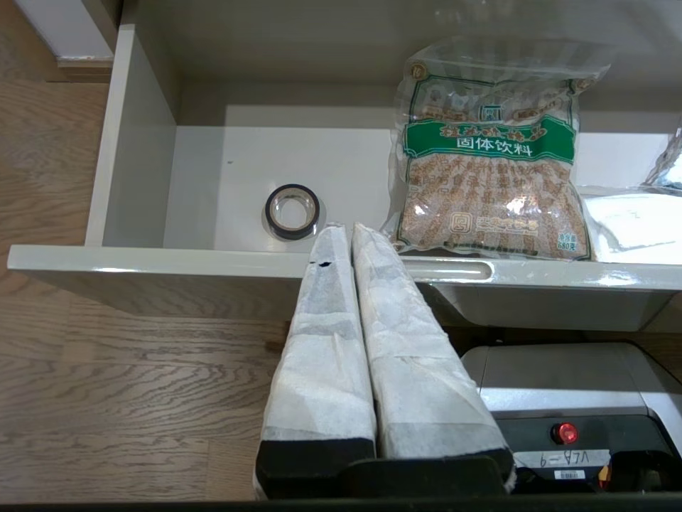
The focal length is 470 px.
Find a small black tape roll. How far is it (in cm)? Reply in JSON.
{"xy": [293, 190], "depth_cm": 55.0}
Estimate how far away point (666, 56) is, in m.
0.517
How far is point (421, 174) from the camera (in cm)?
51.7
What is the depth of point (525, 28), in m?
0.486
